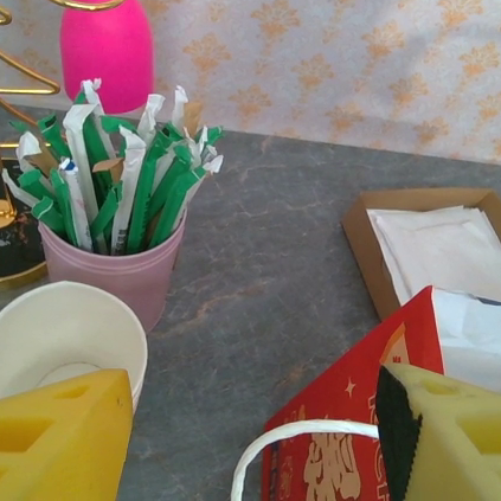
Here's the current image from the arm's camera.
> Which direction should the gripper move sideways to line up with the pink cup at <115, 270>?
A) left
B) right
A
> Is the gripper positioned left of the open paper cup at <60, 347>?
A) Yes
B) No
B
> I need the image direction: is the pink cup at <115, 270> up or down from the open paper cup at <60, 347> in this shot?
A) down
B) up
B
> Is advancing the gripper 100 mm too little to take its fingertips up to the pink cup at <115, 270>?
A) Yes
B) No
A
> Moving the gripper 78 mm ahead, are its fingertips left short of the open paper cup at <60, 347>?
A) Yes
B) No
A
